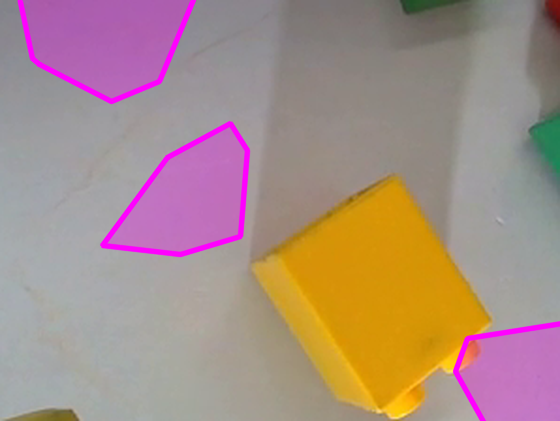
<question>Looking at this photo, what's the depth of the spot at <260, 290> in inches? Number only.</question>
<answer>7.0</answer>
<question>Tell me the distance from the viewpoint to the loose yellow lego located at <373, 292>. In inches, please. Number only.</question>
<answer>5.9</answer>
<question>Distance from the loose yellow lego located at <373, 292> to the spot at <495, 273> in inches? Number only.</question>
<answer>2.2</answer>
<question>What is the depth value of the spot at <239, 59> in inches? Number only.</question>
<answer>7.3</answer>
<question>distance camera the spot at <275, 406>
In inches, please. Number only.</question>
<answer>6.9</answer>
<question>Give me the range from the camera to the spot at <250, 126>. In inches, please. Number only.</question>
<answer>7.2</answer>
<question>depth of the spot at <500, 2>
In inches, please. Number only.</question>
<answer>8.0</answer>
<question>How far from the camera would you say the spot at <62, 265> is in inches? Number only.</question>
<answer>6.7</answer>
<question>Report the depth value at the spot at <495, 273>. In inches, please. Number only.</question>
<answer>7.5</answer>
